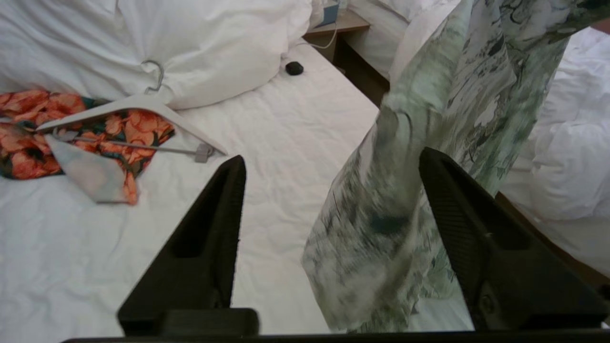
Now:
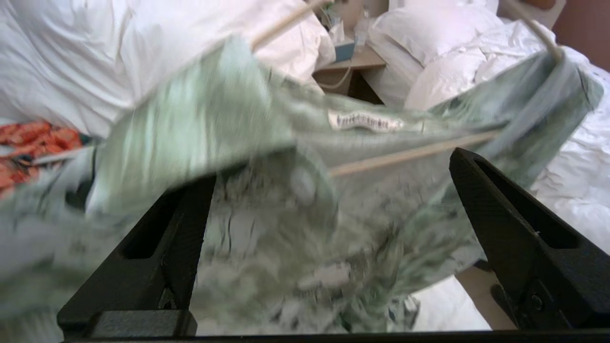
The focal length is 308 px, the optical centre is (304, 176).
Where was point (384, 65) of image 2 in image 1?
[368, 26]
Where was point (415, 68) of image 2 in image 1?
[400, 25]
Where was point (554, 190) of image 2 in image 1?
[548, 117]
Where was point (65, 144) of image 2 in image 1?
[67, 109]
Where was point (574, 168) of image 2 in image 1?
[565, 93]
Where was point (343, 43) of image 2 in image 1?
[328, 5]
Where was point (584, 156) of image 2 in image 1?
[573, 82]
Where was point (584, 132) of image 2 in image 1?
[567, 63]
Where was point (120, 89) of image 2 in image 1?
[121, 46]
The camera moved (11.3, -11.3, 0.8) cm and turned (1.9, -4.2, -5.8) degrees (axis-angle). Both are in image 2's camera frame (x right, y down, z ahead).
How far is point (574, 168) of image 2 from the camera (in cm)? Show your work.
In image 1: (565, 93)
Lens distortion: small
With the camera's turn undone = (565, 93) rotated by (-1.9, 4.2, 5.8) degrees = (611, 128)
Disparity in y = 128 - 168 = -40 px
Pixels from centre = 128 - 176 = -48 px
Depth = (focal length * move down - pixels from centre * move ahead) / disparity = (308 * (-11.3) - (-48) * 0.8) / (-40) = (-3480.4 - (-38.4)) / (-40) = -3442 / (-40) = 86.0 cm
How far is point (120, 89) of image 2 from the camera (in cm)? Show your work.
In image 1: (121, 46)
Lens distortion: small
With the camera's turn undone = (121, 46) rotated by (-1.9, 4.2, 5.8) degrees = (165, 47)
Disparity in x = 165 - 120 = 45 px
Pixels from centre = 165 - 304 = -139 px
Depth = (focal length * move right - pixels from centre * move ahead) / disparity = (308 * 11.3 - (-139) * 0.8) / 45 = (3480.4 - (-111.2)) / 45 = 3591.6 / 45 = 79.8 cm
